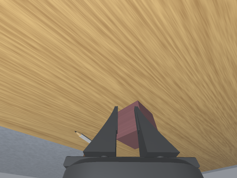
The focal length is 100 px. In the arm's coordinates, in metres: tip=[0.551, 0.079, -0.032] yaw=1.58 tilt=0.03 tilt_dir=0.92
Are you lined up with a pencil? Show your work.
Pencil: pixel (83, 137)
Where the gripper would land: (124, 89)
Error right in the picture ≈ -0.084 m
Error up in the picture ≈ -0.127 m
Picture right, in the arm's axes = (cos(yaw), sin(yaw)) = (cos(1.58), sin(1.58)) = (-0.009, 1.000)
Picture up, in the arm's axes = (-sin(yaw), cos(yaw)) = (-1.000, -0.009)
Move = error right · picture right + error up · picture up = -0.084 · (-0.009, 1.000) + (-0.127) · (-1.000, -0.009) = (0.128, -0.083) m
Target = tip + move = (0.551, 0.079) + (0.128, -0.083) = (0.679, -0.004) m
Length of the move = √(0.128² + (-0.083)²) = 0.153 m
Lined up (within 0.02 m)? 0.153 ≥ 0.02, so no
